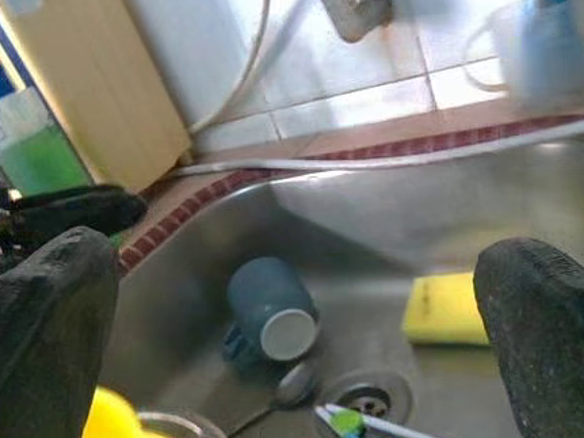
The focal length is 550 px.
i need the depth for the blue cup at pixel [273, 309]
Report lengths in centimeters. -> 51.6 centimeters
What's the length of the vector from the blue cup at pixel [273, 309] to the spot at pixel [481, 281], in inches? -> 16.7 inches
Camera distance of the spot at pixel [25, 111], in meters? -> 0.473 meters
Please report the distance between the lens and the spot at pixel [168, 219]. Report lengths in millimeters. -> 571 millimeters
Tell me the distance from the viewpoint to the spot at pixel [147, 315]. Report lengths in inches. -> 20.6 inches
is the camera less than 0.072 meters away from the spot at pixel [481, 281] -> No
